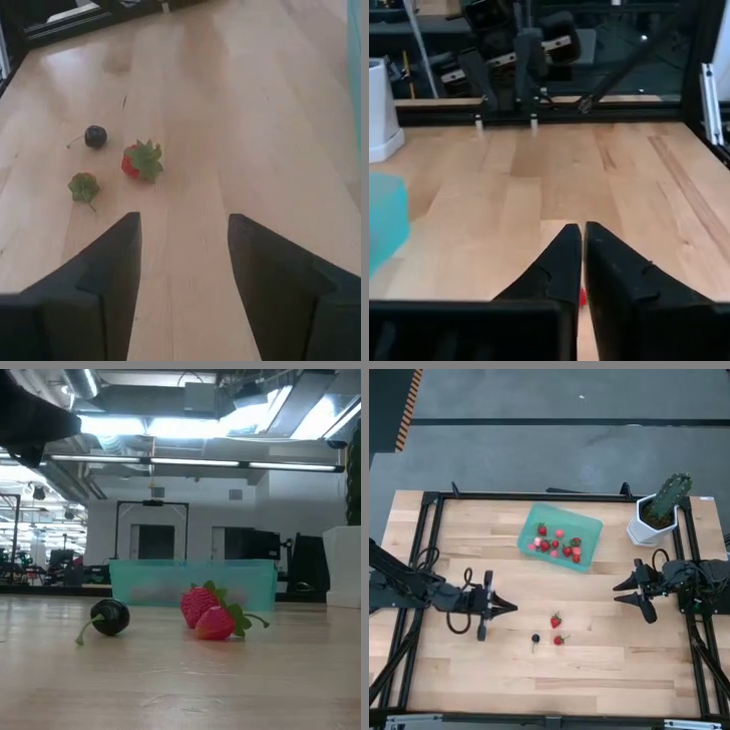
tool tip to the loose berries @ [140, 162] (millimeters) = 189
